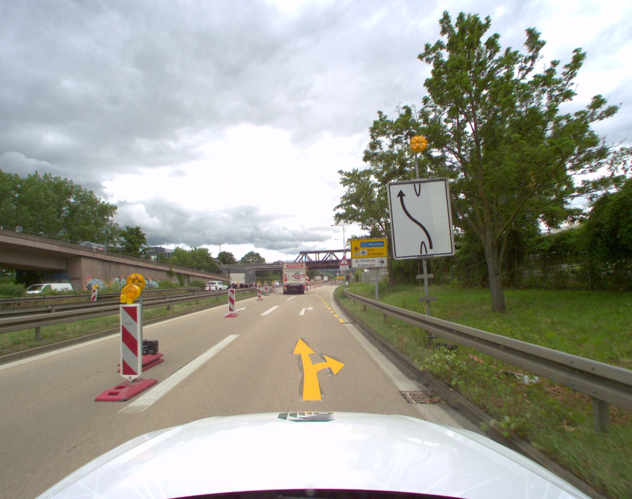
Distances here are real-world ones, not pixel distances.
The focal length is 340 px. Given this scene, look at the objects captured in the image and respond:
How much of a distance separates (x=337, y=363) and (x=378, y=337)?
8.46 feet

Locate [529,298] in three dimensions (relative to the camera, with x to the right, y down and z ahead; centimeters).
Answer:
(780, 182, 1267)

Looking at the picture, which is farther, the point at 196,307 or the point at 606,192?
the point at 196,307

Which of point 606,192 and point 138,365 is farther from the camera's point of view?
point 606,192

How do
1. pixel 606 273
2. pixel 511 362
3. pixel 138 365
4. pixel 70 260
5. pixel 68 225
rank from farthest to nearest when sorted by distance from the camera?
pixel 68 225 > pixel 70 260 > pixel 606 273 > pixel 138 365 > pixel 511 362

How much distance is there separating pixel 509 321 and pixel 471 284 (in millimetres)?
14801

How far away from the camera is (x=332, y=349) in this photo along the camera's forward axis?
7.61 metres

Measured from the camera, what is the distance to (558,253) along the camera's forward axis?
1521cm

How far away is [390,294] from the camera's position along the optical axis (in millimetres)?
23593

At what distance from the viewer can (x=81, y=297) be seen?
24.8 metres

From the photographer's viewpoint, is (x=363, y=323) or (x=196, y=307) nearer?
(x=363, y=323)

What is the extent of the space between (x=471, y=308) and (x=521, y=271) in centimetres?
695

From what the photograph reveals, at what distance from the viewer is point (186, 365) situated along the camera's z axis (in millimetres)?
6121

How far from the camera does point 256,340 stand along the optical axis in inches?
352

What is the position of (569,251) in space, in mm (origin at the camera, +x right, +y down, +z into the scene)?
(10480, 135, 14625)

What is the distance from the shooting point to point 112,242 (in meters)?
68.6

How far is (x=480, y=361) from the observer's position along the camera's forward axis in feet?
15.9

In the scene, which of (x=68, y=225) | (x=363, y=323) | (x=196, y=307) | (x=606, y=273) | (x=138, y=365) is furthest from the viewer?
(x=68, y=225)

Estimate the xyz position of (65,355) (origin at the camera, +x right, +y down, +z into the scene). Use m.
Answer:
(-5.57, 2.32, 7.05)

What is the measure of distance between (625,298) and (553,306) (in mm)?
1996

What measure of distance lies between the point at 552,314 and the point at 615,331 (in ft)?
8.78

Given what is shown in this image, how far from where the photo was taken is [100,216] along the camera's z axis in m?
65.6

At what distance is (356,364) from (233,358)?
2488mm
